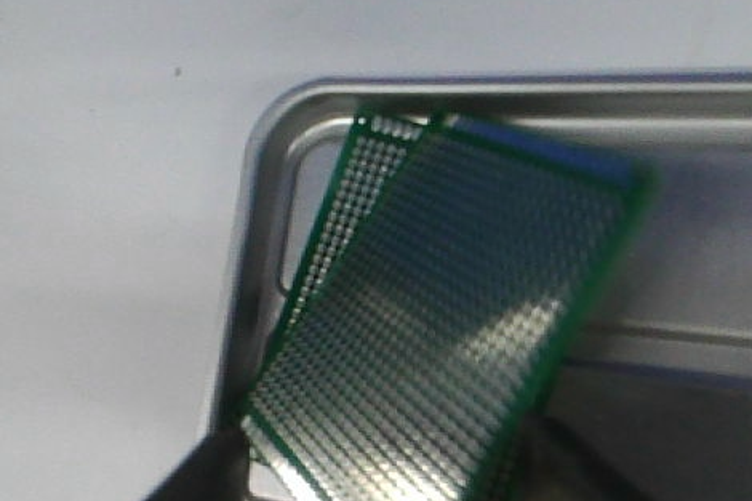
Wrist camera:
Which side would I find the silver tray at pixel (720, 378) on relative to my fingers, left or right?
The answer is right.

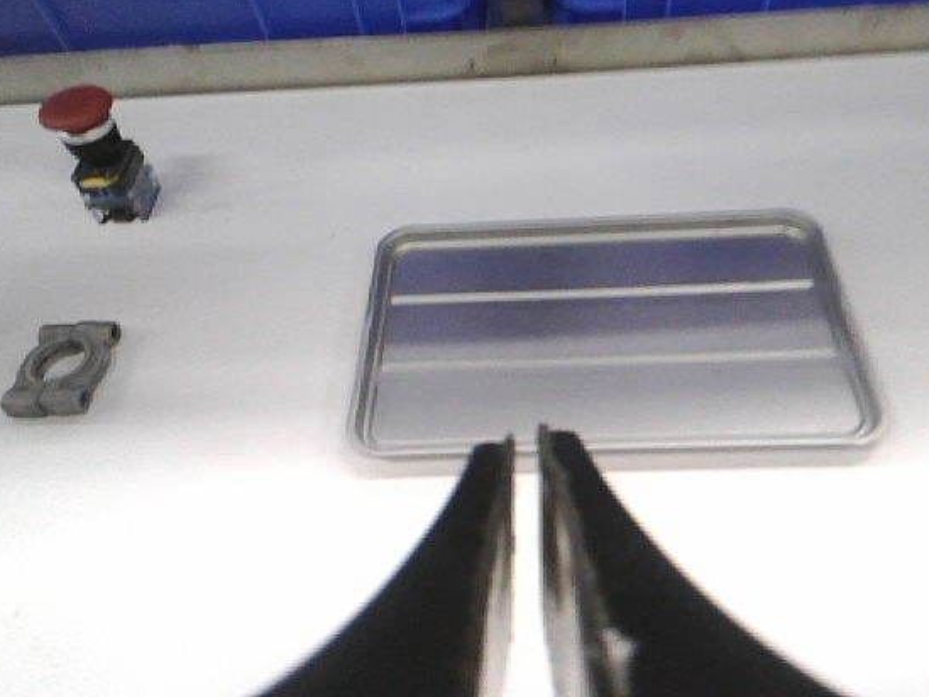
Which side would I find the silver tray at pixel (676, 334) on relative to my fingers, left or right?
The answer is right.

